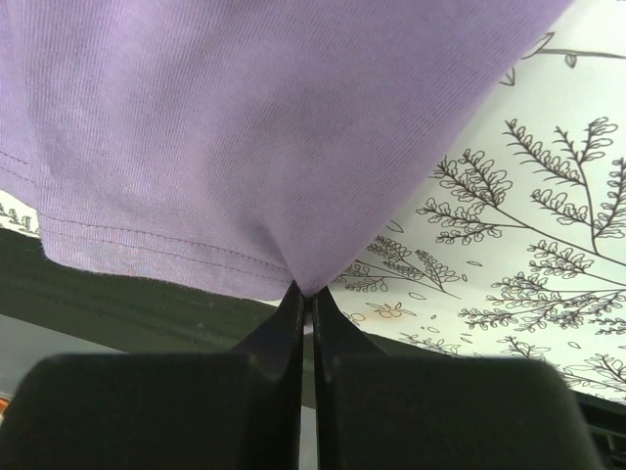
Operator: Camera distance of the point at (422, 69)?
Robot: ~0.079 m.
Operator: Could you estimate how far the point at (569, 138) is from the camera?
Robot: ~0.085 m.
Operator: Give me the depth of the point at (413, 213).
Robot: ~0.113 m.
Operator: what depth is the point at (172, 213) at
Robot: ~0.125 m.
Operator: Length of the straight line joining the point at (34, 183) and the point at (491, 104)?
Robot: ~0.144 m.
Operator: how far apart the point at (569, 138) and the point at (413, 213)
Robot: ~0.042 m.
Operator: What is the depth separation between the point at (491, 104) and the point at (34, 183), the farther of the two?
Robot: ~0.047 m.
